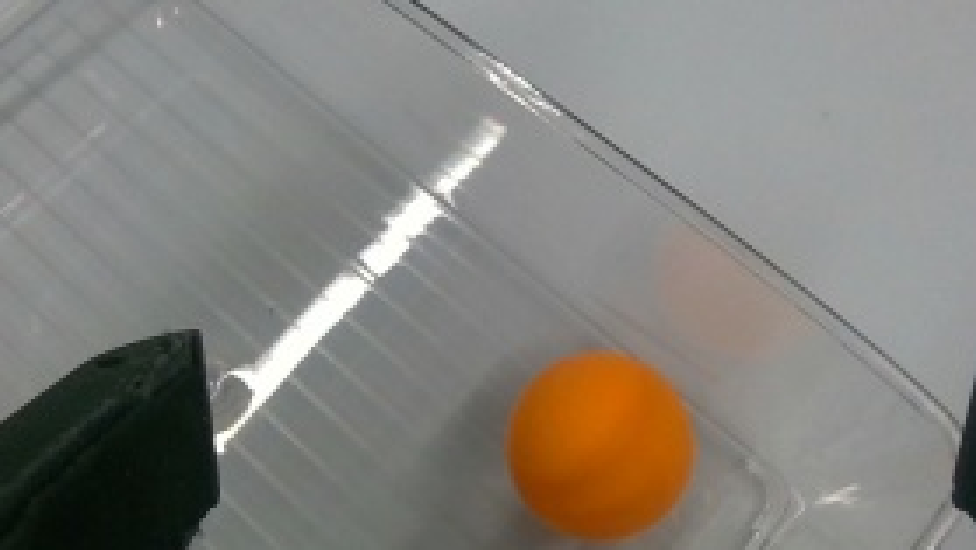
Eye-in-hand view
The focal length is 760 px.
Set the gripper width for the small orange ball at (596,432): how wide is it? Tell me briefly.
3.7 centimeters wide.
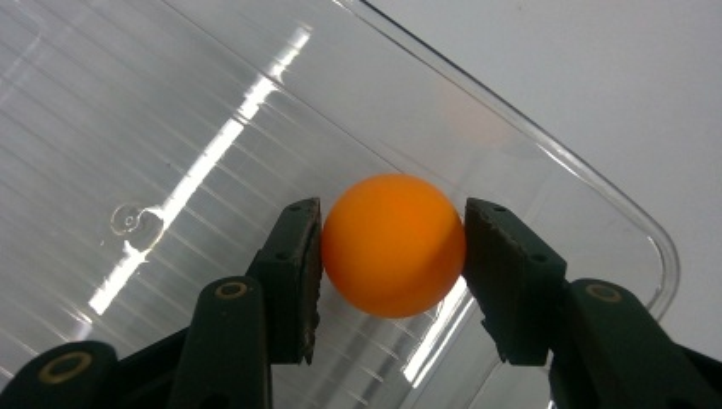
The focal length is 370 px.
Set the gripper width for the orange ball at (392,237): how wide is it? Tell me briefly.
3.5 centimeters wide.
